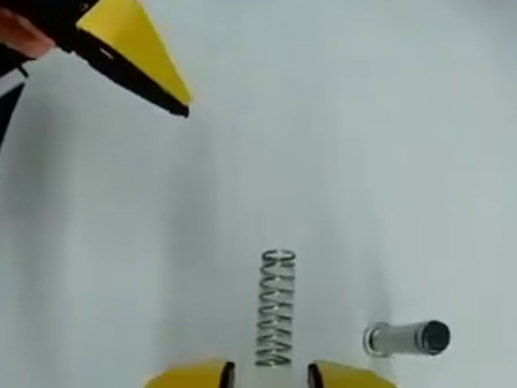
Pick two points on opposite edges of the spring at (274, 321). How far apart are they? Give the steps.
Physical size: about 5.6 cm
Edge pixels: (272, 367), (278, 249)
Size in pixels = sqrt((278 - 272)^2 + (367 - 249)^2) = 118 px
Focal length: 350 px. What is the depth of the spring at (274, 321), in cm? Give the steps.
Distance from the camera = focal length * physical size / size in pixels = 350 * 5.6 / 118 = 16.6 cm
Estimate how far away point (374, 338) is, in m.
0.14
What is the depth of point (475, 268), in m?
0.16
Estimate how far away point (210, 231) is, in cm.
17.0
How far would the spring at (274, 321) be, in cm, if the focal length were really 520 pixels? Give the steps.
Distance from the camera = focal length * physical size / size in pixels = 520 * 5.6 / 118 = 24.7 cm
